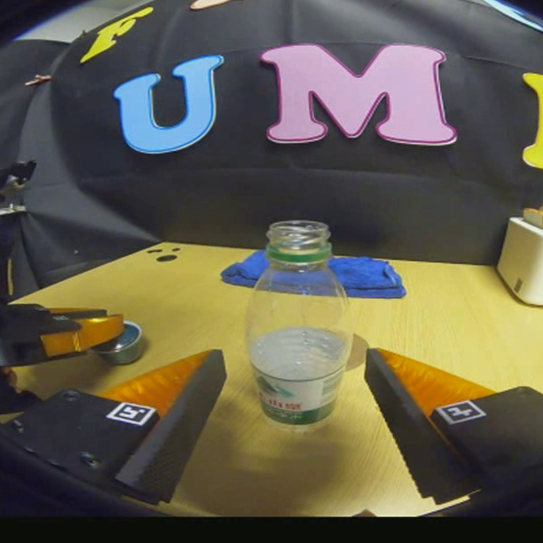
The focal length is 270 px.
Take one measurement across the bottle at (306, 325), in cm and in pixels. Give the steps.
True span ~ 6.2 cm
Opposite edges: (247, 325), (348, 325)
Span in the image = 348 - 247 = 101 px
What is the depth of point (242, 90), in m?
0.442
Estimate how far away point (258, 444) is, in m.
0.185
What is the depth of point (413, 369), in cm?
11.5
